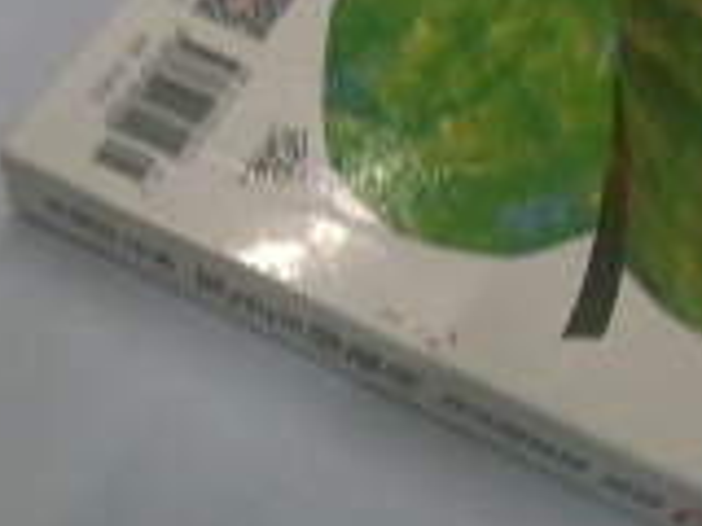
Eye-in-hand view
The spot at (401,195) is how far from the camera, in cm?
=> 15.4 cm.
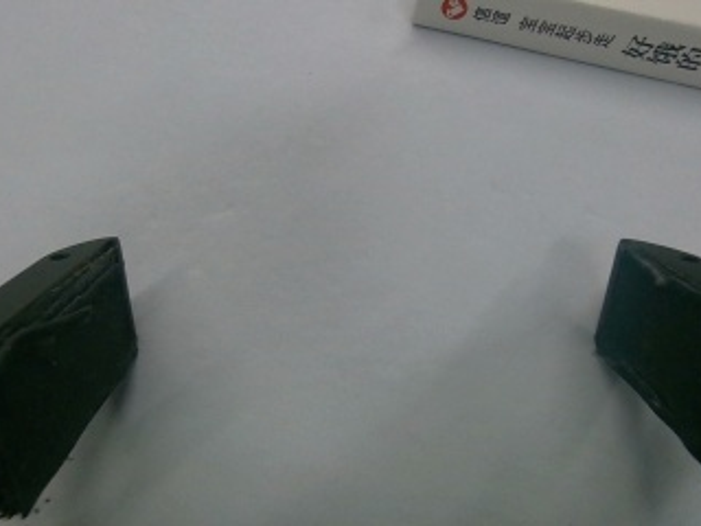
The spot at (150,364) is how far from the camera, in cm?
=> 9.0 cm.
